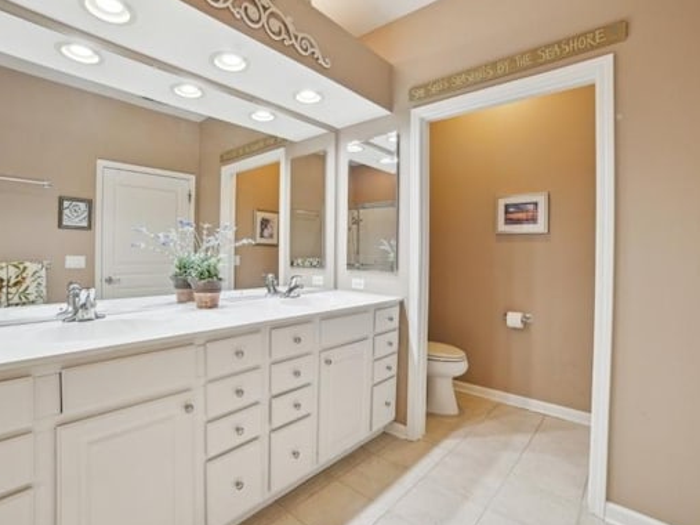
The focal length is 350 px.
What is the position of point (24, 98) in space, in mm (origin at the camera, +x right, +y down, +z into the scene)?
(-1258, -629, 1274)

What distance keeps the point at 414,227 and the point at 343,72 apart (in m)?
0.99

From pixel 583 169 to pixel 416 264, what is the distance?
1428 mm

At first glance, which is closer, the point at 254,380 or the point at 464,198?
the point at 254,380

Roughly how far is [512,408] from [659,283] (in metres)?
1.64

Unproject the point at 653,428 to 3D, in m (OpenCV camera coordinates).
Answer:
(1.27, 0.70, 1.56)

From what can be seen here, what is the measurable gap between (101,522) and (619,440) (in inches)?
79.8

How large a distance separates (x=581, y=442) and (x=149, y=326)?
2.61 meters

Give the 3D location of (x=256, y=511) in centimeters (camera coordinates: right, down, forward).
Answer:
(-43, 111, 155)

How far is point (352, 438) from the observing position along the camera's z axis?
1962mm

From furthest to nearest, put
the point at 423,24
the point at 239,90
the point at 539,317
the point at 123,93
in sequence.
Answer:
1. the point at 539,317
2. the point at 423,24
3. the point at 239,90
4. the point at 123,93

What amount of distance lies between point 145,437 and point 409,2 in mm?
2668

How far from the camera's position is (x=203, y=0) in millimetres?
1307

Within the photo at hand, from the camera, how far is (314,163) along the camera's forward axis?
2517 millimetres

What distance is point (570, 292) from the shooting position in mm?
2618

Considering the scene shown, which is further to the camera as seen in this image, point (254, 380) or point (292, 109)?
point (292, 109)

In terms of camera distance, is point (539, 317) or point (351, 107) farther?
point (539, 317)

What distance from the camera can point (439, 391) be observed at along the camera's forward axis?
104 inches

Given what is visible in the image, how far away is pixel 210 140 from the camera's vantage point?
186 centimetres

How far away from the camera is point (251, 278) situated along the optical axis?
85.1 inches

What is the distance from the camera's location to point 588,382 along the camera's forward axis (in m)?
2.56

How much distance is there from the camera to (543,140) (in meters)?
2.71

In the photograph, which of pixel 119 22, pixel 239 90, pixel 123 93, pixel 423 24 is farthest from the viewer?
pixel 423 24
